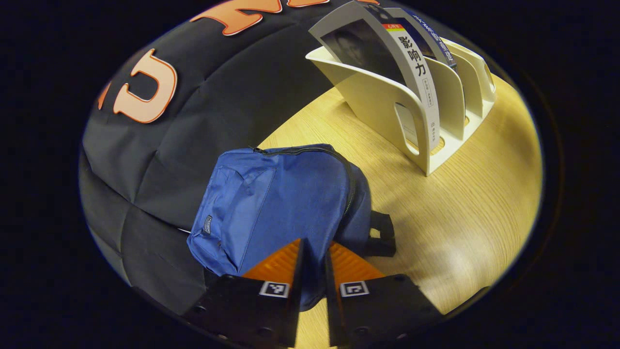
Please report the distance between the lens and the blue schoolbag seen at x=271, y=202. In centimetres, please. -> Estimated at 19.9 centimetres.
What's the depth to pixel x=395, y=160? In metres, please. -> Its depth is about 0.205 metres.
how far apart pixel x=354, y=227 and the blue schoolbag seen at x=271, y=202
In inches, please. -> Roughly 4.4 inches.
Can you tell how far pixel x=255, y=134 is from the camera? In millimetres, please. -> 517 millimetres from the camera.
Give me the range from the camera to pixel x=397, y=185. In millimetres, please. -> 187 millimetres, roughly.
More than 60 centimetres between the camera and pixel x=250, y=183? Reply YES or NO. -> NO
